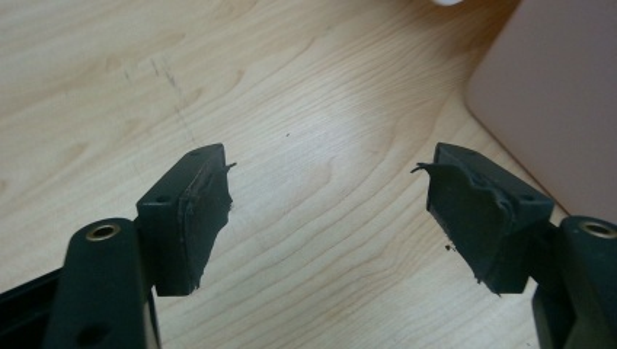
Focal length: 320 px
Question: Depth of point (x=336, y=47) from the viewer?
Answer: Roughly 24.5 cm

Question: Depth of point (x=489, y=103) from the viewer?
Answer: Roughly 20.2 cm

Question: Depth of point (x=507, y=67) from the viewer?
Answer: Roughly 18.0 cm

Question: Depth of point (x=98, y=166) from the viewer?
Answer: Roughly 20.0 cm

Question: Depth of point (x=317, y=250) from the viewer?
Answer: Roughly 18.3 cm

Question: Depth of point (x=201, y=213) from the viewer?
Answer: Roughly 8.5 cm

